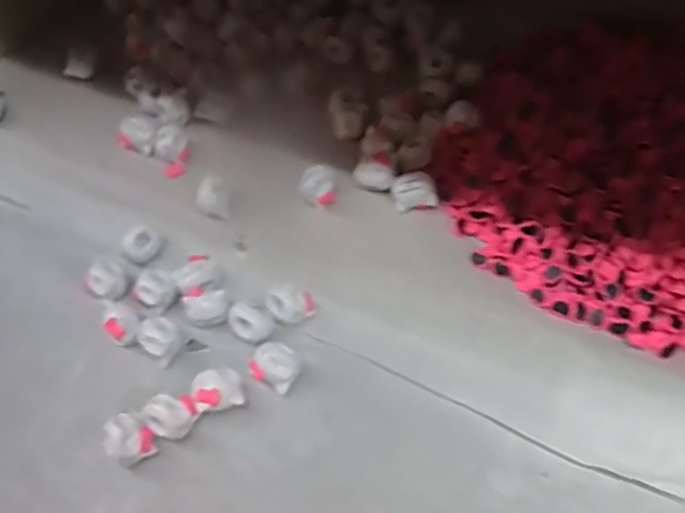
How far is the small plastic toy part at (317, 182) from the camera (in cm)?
40.7
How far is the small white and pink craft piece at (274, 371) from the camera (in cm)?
35.3
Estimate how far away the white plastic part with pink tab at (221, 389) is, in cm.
34.4
